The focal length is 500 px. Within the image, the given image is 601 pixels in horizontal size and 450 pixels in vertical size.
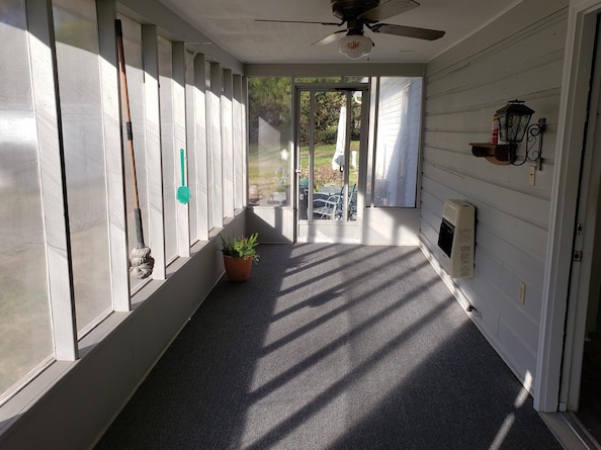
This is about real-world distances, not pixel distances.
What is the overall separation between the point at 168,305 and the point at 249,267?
1582mm

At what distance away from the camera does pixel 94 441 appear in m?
2.48

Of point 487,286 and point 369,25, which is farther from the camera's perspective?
point 487,286

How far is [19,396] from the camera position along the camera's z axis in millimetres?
2005

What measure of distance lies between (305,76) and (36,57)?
470cm

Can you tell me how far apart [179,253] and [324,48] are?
8.62 feet

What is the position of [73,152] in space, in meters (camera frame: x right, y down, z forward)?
(-1.10, -0.35, 2.45)

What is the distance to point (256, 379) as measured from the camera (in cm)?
316

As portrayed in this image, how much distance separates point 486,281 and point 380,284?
1.35 m

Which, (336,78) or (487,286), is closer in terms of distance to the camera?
(487,286)

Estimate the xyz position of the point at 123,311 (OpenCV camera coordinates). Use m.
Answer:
(-1.02, 0.50, 2.92)

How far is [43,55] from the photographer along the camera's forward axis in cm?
209

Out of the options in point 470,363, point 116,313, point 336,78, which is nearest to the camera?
point 116,313

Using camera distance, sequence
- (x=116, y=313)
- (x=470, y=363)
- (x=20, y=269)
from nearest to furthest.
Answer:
(x=20, y=269)
(x=116, y=313)
(x=470, y=363)

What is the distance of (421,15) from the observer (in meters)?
3.72

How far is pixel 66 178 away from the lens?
7.65 feet

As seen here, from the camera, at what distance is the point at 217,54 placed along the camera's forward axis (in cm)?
495

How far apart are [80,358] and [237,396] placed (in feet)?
3.17

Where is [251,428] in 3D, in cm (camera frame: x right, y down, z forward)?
(-26, 107, 265)

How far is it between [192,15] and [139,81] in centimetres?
80

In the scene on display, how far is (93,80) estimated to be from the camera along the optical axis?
8.77ft

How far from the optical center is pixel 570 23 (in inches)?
102

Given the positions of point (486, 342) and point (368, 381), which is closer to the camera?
point (368, 381)
